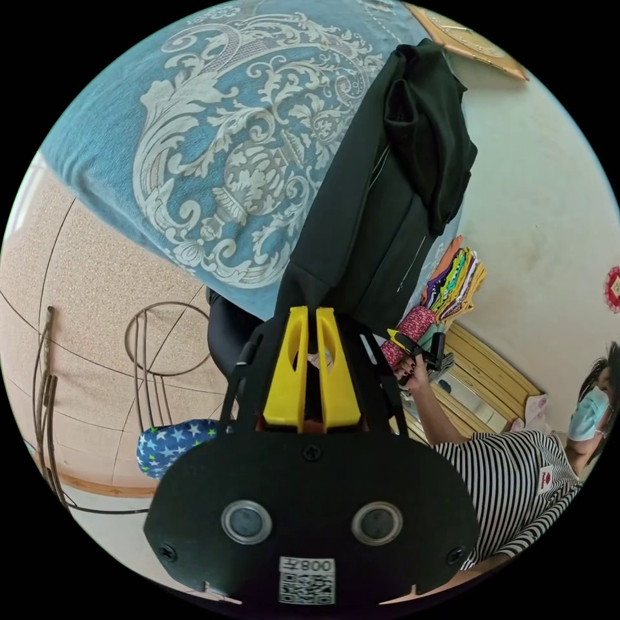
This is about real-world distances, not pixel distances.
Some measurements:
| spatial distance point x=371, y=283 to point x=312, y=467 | 61cm. |
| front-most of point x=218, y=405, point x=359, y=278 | Point x=359, y=278. |
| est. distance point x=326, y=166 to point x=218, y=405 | 227cm. |
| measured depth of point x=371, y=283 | 59cm. |
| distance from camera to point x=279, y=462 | 4cm. |
